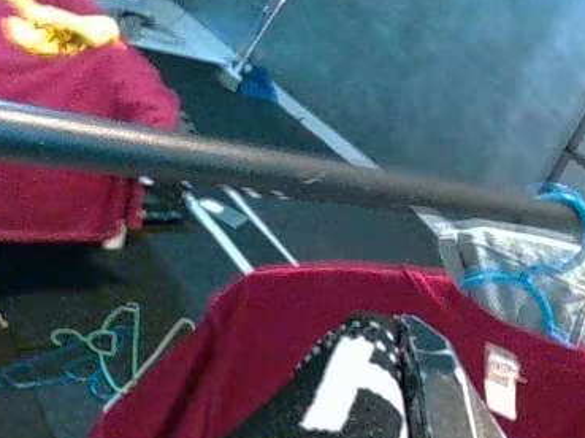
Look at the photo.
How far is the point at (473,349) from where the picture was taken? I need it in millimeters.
457mm.
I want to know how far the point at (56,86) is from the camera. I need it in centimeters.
The depth is 127.5cm.
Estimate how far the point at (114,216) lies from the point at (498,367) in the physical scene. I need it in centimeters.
104.0cm or so.
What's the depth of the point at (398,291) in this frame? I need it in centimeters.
It's roughly 47.3cm from the lens.
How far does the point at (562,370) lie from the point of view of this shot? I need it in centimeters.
The depth is 45.1cm.
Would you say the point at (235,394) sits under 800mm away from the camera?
yes
